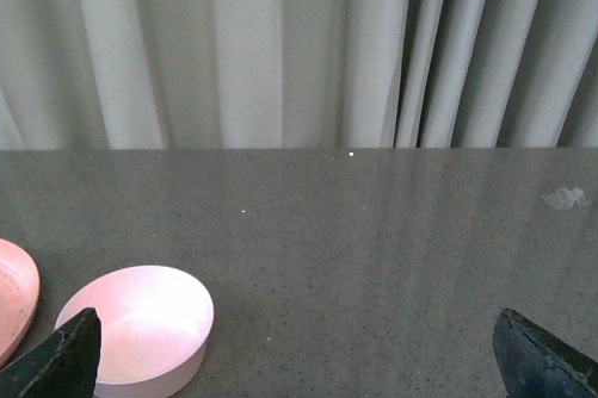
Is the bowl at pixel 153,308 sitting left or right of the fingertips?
Left.
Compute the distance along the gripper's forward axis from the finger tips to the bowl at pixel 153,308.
24.7 centimeters.
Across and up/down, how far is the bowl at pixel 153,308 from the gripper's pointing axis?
Left by 10.2 centimeters, down by 21.2 centimeters.
